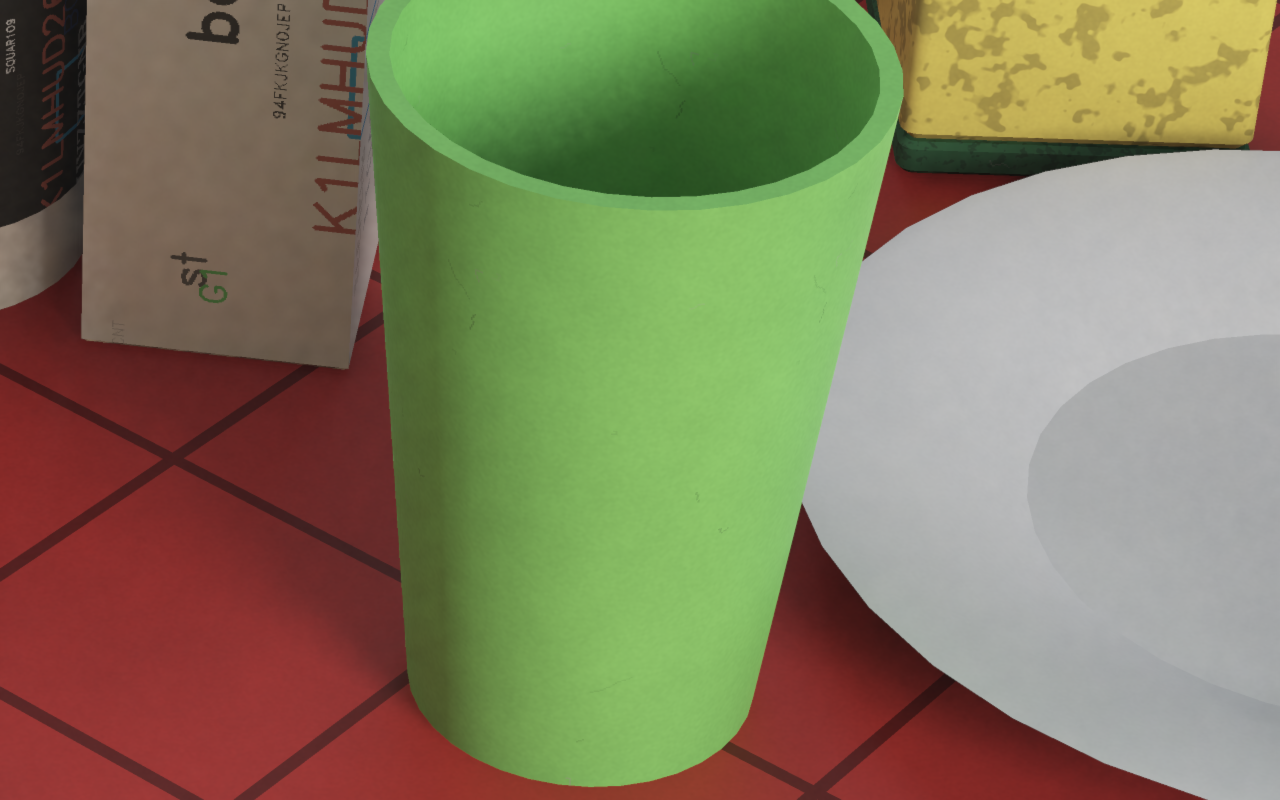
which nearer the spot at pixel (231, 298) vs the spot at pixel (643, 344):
the spot at pixel (643, 344)
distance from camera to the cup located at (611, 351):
64.5cm
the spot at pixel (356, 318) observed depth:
77.4cm
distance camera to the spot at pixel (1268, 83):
85.9cm
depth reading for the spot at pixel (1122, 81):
81.9cm
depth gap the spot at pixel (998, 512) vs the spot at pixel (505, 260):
10.3cm
